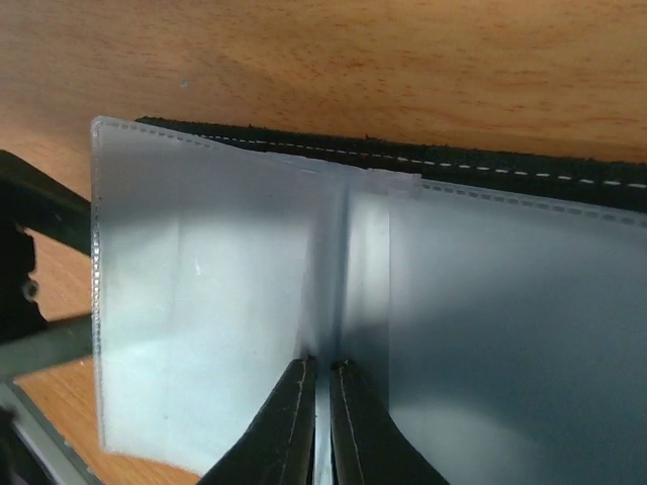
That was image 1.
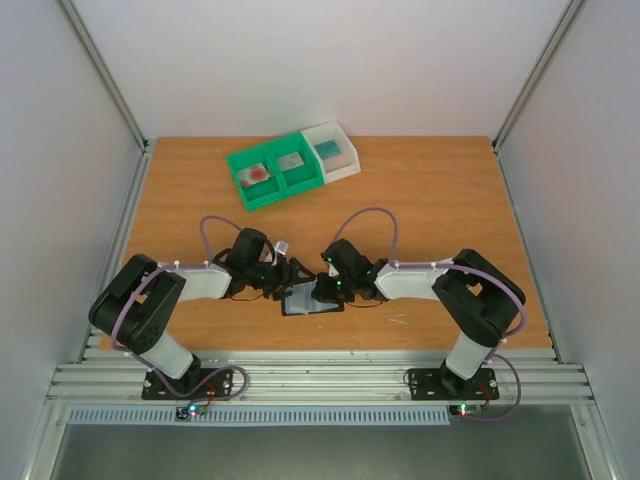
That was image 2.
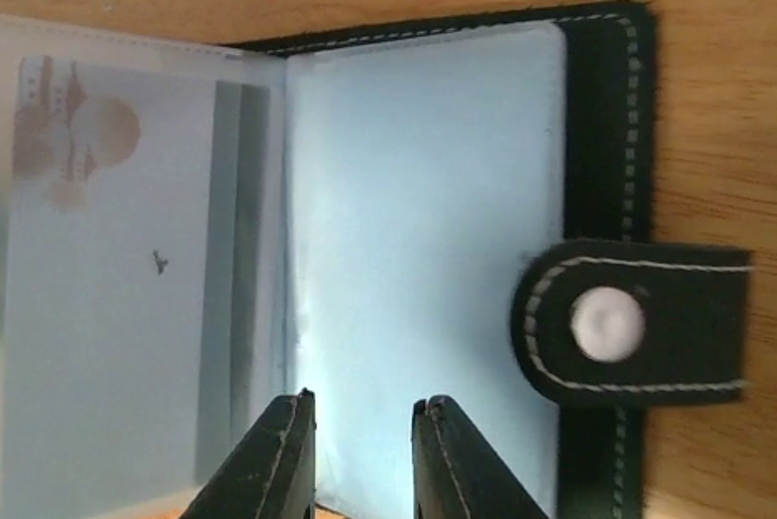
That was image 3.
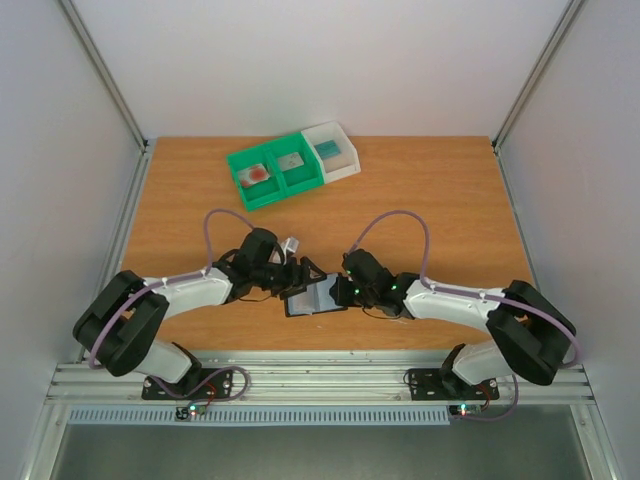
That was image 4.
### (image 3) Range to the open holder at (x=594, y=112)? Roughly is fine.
111 mm

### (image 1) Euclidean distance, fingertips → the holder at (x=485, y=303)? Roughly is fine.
44 mm

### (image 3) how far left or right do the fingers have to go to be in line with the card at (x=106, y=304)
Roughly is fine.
left by 44 mm

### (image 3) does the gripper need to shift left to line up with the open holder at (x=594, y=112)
no

